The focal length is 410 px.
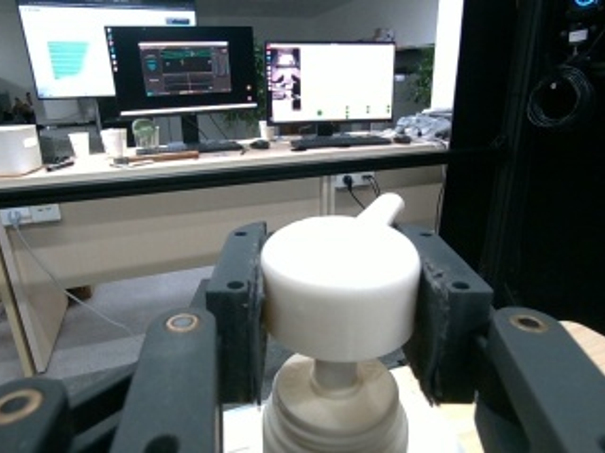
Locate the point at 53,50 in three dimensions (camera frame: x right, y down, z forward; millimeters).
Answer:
(-2216, -1577, 3603)

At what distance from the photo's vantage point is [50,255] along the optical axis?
1440mm

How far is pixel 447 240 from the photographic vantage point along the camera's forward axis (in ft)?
5.034

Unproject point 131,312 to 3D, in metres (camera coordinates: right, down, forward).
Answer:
(-0.830, 0.418, 1.974)

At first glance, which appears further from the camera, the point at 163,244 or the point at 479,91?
the point at 163,244

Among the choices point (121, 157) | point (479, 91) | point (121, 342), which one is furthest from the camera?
point (121, 342)

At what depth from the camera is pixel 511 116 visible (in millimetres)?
1309

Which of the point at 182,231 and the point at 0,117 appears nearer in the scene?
the point at 182,231

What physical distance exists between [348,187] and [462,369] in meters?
1.645

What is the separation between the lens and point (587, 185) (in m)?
1.228

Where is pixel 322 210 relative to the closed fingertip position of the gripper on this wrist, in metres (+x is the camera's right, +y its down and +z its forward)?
(0.076, -0.076, 1.639)

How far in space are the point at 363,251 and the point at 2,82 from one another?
602.5cm

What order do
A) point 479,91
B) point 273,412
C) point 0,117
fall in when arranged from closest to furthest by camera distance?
point 273,412, point 479,91, point 0,117

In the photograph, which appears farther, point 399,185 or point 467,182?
point 399,185

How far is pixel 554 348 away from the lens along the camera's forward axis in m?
0.064

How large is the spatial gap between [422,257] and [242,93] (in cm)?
190.3

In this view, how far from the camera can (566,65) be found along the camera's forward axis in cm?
116.0

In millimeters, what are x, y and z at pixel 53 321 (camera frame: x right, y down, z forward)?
(-1063, 409, 1729)

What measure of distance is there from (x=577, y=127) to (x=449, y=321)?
4.447ft

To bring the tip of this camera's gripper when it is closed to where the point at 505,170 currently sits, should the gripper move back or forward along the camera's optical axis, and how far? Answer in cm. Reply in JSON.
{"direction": "forward", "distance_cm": 125.5}

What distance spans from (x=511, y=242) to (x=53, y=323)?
1.852 meters

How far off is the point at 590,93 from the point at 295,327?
1.349 m

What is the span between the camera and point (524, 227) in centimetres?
143.8

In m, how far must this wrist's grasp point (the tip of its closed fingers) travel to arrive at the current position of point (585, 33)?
1.372

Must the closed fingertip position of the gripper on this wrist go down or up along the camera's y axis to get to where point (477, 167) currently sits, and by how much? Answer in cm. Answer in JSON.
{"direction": "up", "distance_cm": 21.0}

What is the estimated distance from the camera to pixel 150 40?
1662mm

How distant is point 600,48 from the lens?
1135 mm
